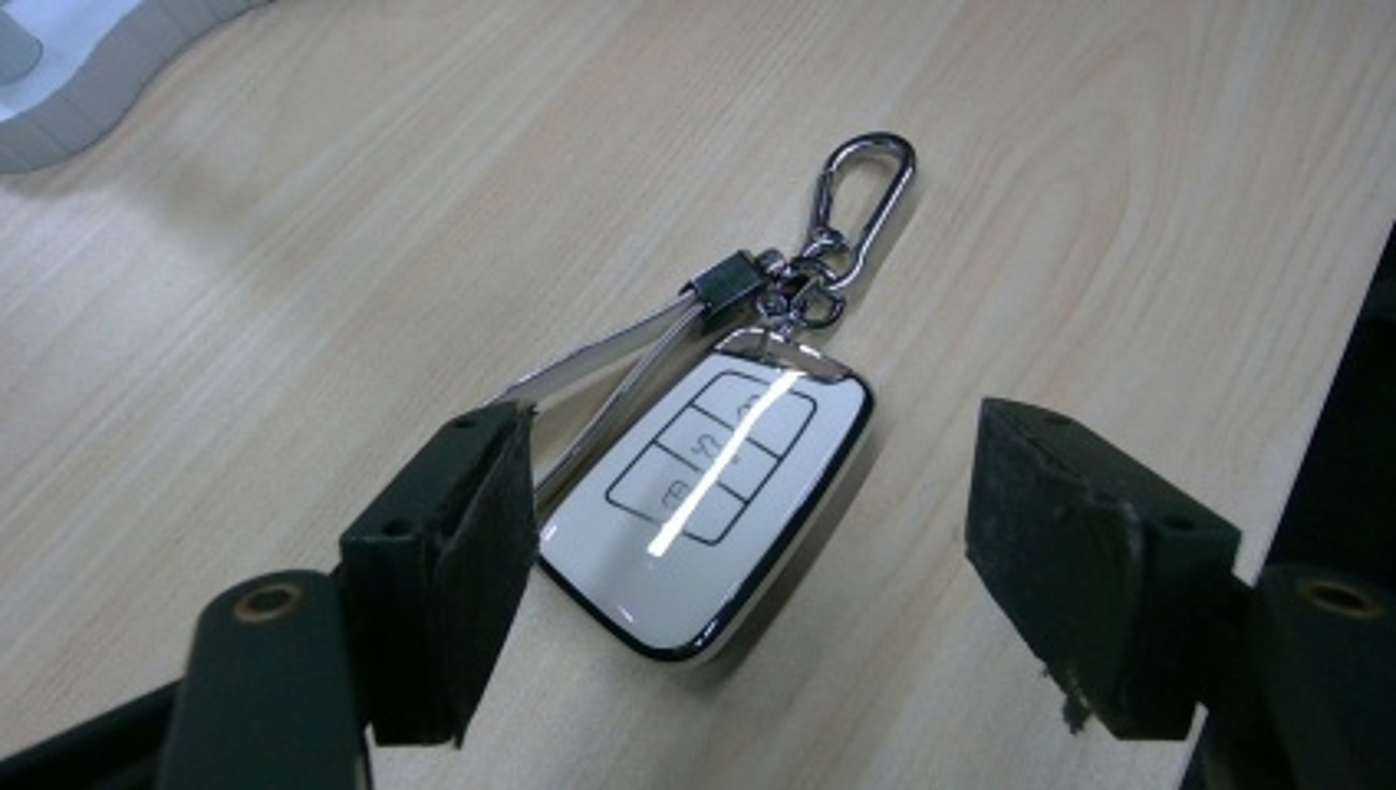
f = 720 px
How wide should I open the fingers to get around the silver key fob near (676, 528)? -> 3.7 centimetres.
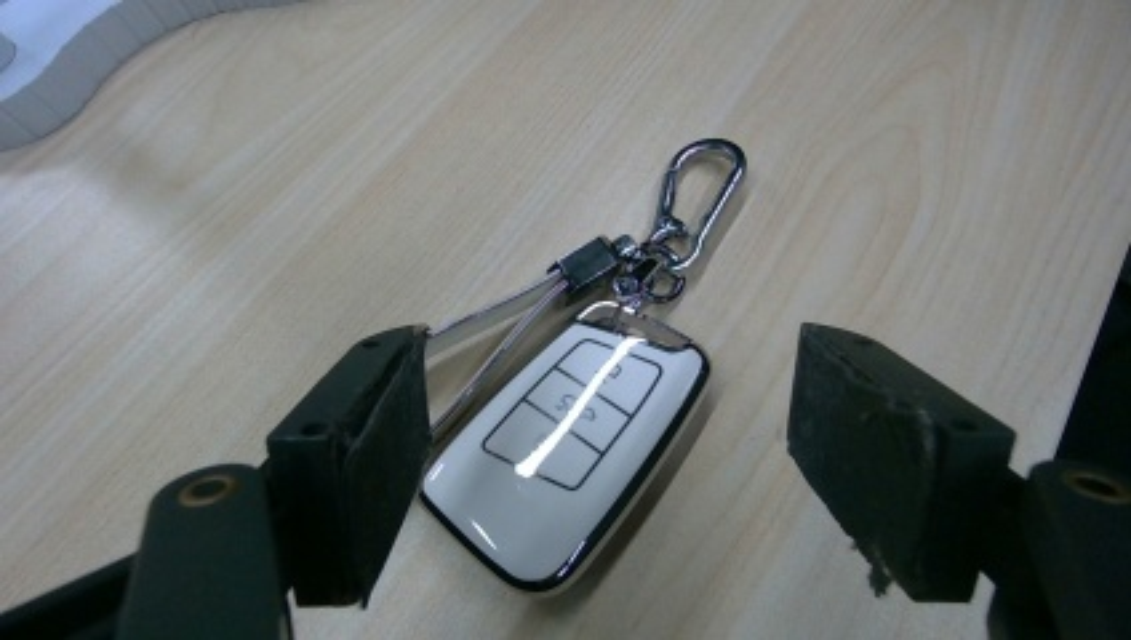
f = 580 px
How wide should I open the fingers to get around the carabiner clip near (670, 228)? -> 1.8 centimetres.
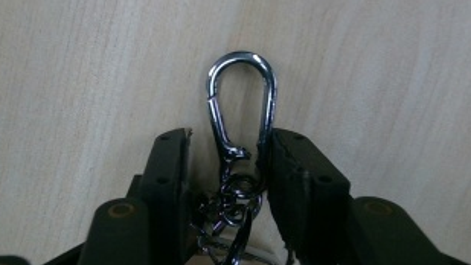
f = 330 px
How wide should I open the fingers to get around the silver carabiner near (244, 185)? -> 1.7 centimetres.
